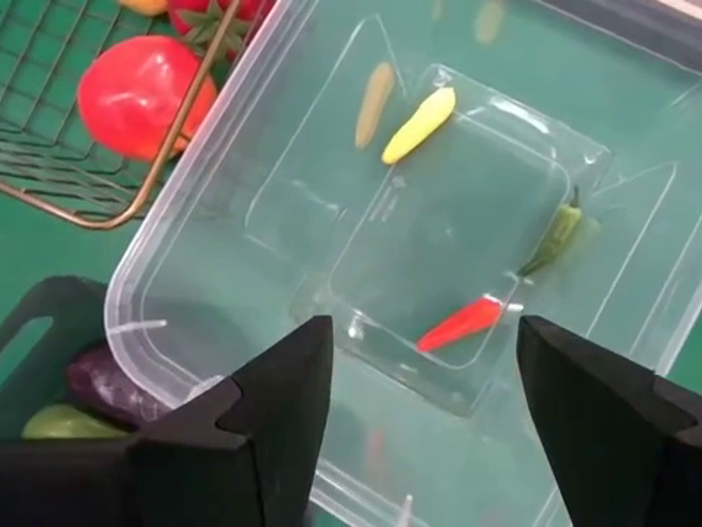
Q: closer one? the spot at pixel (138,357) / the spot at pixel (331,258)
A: Between the spot at pixel (138,357) and the spot at pixel (331,258), the one closer to the camera is the spot at pixel (138,357).
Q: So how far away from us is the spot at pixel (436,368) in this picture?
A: As far as I can tell, the spot at pixel (436,368) is 30.7 centimeters from the camera.
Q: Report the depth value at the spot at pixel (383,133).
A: The depth of the spot at pixel (383,133) is 33.0 centimeters.
